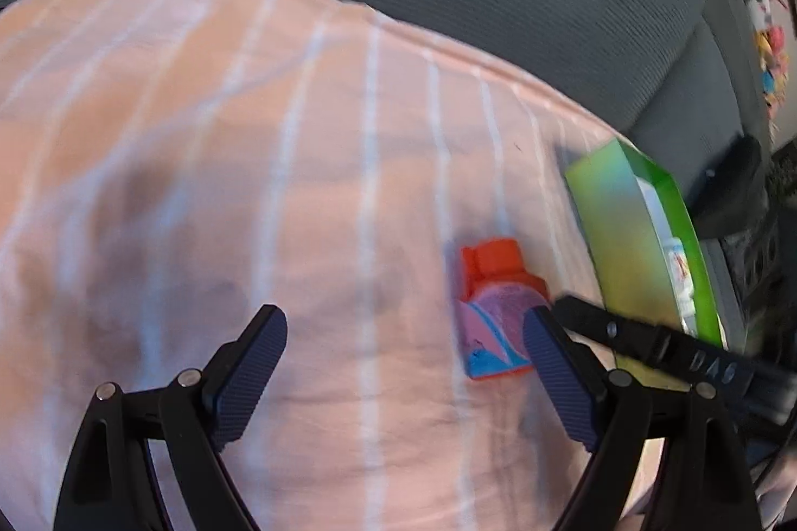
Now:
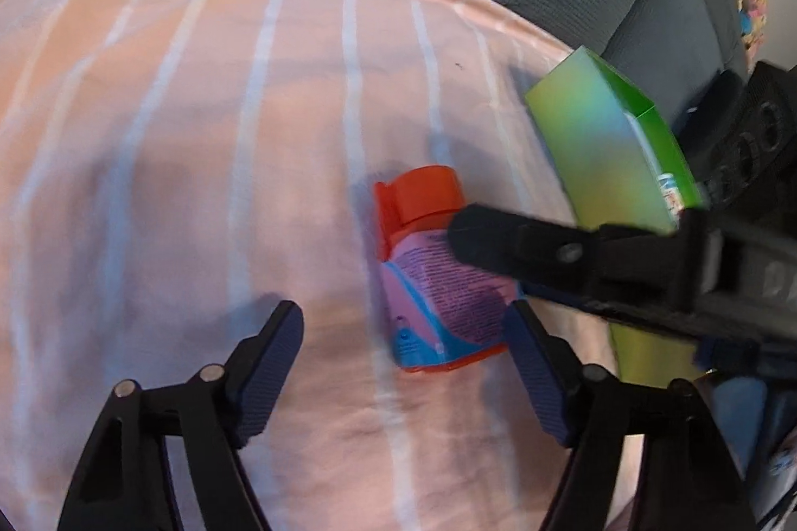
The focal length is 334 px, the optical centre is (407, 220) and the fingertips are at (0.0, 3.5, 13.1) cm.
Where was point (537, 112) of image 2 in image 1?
[574, 186]
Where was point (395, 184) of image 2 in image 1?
[477, 249]
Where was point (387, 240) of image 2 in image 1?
[470, 287]
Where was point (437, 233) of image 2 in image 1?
[507, 285]
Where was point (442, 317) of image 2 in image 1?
[510, 340]
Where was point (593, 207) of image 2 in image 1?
[612, 269]
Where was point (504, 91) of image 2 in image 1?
[549, 167]
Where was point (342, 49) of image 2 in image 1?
[431, 128]
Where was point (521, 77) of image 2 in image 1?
[562, 154]
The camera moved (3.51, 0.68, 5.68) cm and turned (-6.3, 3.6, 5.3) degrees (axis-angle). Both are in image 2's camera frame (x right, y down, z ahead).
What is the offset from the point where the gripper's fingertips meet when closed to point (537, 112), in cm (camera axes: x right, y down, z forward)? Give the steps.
Same point in image 1: (574, 186)
Lens distortion: too large to triangulate
Depth ≈ 23.8 cm
Right of the camera ≈ 10.2 cm
Down from the camera ≈ -8.5 cm
Offset = (right, down, depth) - fingertips = (10.2, -8.5, 23.8) - (0.0, 3.5, 13.1) = (10.2, -12.0, 10.7) cm
Between the fingers? no
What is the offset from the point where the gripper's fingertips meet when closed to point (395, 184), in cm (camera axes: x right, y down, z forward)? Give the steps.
Same point in image 1: (477, 249)
Lens distortion: small
With the camera's turn undone = (477, 249) rotated by (6.3, -3.6, -5.3) degrees = (456, 207)
Disparity in x = 456 - 395 = 61 px
Pixels from centre = 456 - 407 = 49 px
Depth = (focal length · move right - pixels from centre · move ahead) / disparity = (334 · 3.51 - 49 · 5.68) / 61 = (1172.34 - 278.32) / 61 = 894.02 / 61 = 14.7 cm
Right of the camera = (x - centre x) · depth / focal length = (395 - 407) · 14.7 / 334 = -0.5 cm
Down from the camera = (y - centre y) · depth / focal length = (184 - 220) · 14.7 / 334 = -1.6 cm
Offset = (right, down, depth) - fingertips = (-0.5, -1.6, 14.7) - (0.0, 3.5, 13.1) = (-0.5, -5.1, 1.6) cm
Between the fingers? no
